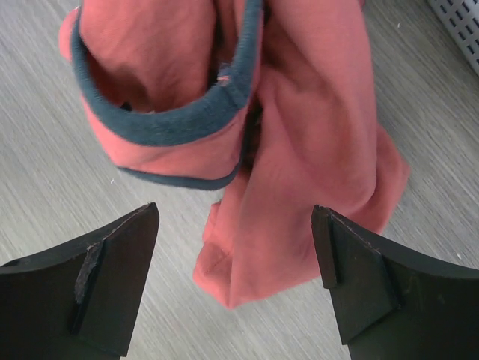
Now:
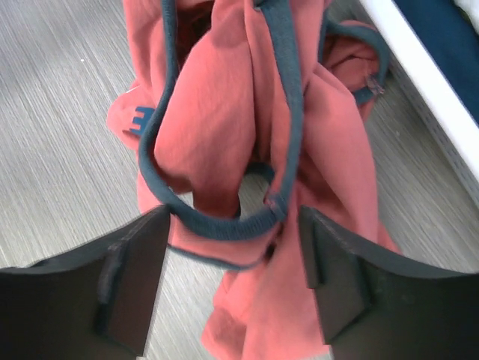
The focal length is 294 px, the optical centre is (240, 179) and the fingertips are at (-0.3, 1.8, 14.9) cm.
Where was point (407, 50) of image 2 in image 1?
out of view
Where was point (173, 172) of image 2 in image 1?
[111, 63]
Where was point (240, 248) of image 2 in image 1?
[204, 155]
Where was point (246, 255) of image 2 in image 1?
[215, 164]
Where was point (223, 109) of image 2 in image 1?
out of view
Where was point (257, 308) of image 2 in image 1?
[243, 230]
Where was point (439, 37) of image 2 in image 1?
out of view
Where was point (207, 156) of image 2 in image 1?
[153, 38]
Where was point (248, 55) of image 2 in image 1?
out of view
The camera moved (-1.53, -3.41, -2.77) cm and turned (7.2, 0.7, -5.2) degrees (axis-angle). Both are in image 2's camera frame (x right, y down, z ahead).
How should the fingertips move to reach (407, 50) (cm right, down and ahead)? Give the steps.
In image 1: out of view, so can't triangulate
Depth by eye ~ 15.9 cm
Right of the camera = (x - centre x) * depth / focal length = (407 - 240) * 15.9 / 294 = 9.0 cm
Down from the camera = (y - centre y) * depth / focal length = (50 - 179) * 15.9 / 294 = -7.0 cm
Offset = (right, down, depth) - fingertips = (9.0, -7.0, 15.9) - (-0.3, 1.8, 14.9) = (9.3, -8.8, 1.0) cm
Would closing now pinch that exact spot? no
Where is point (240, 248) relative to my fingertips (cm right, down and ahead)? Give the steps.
In image 1: (204, 155)
Lens distortion: small
Corrected for the turn = (204, 155) rotated by (-7.2, -0.7, 5.2) degrees = (201, 189)
Shift in y = 189 - 248 = -59 px
Pixels from centre = 189 - 179 = 10 px
Depth = (focal length * move down - pixels from centre * move ahead) / shift = (294 * (-3.41) - 10 * (-2.77)) / (-59) = (-1002.54 - (-27.7)) / (-59) = -974.84 / (-59) = 16.5 cm
Right of the camera = (x - centre x) * depth / focal length = (240 - 240) * 16.5 / 294 = 0.0 cm
Down from the camera = (y - centre y) * depth / focal length = (248 - 179) * 16.5 / 294 = 3.9 cm
Offset = (right, down, depth) - fingertips = (0.0, 3.9, 16.5) - (-0.3, 1.8, 14.9) = (0.3, 2.1, 1.6) cm
Would closing now pinch that exact spot? no
